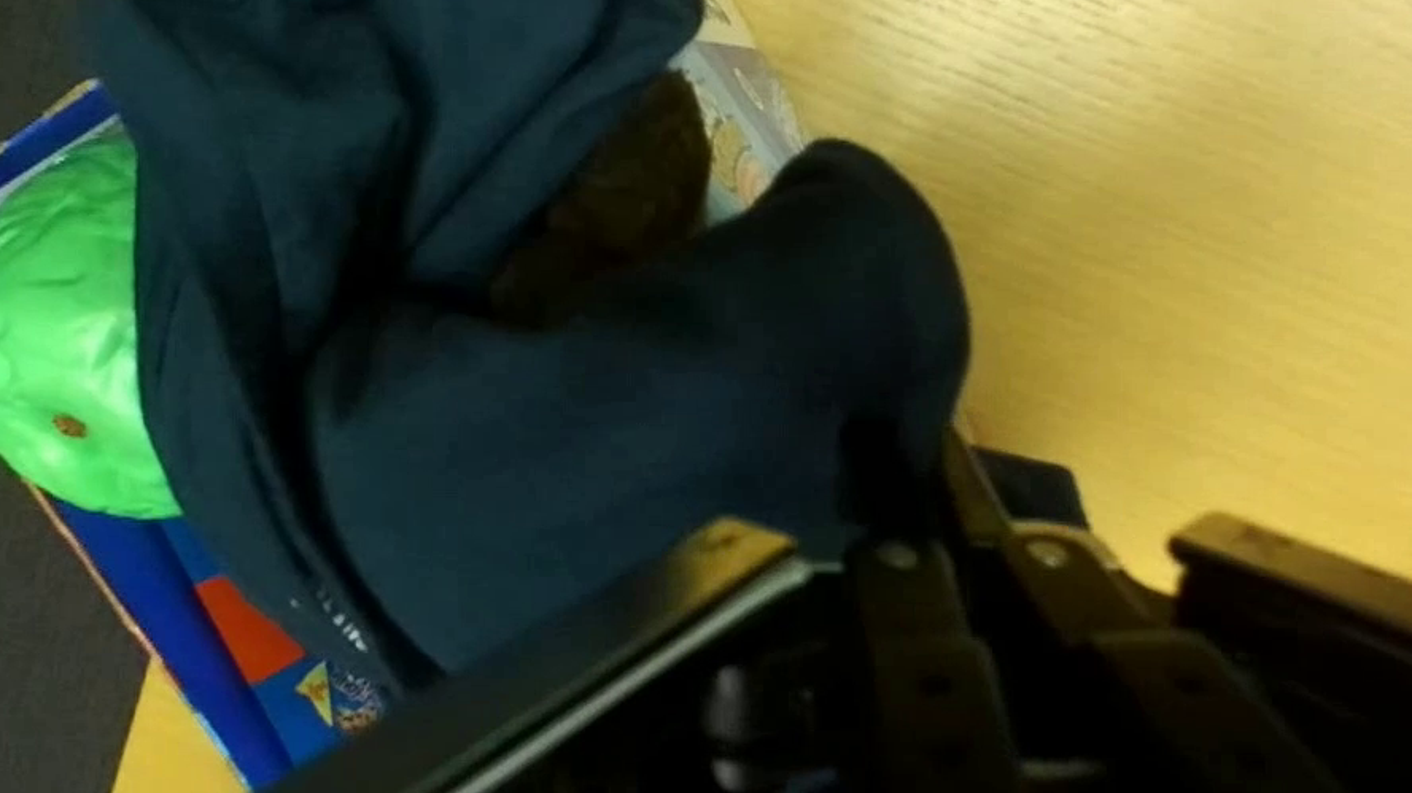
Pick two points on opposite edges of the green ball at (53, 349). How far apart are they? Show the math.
True size ~ 6.6 cm
Opposite edges: (32, 176), (73, 503)
Size in the image = sqrt((73 - 32)**2 + (503 - 176)**2) = 330 px
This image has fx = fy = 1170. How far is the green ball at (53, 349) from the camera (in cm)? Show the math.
Depth = focal length * true size / size in the image = 1170 * 6.6 / 330 = 23.4 cm
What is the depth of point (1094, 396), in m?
0.427
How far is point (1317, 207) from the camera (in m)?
0.397
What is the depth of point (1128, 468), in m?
0.430
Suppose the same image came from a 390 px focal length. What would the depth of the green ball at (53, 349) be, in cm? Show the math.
Depth = focal length * true size / size in the image = 390 * 6.6 / 330 = 7.8 cm
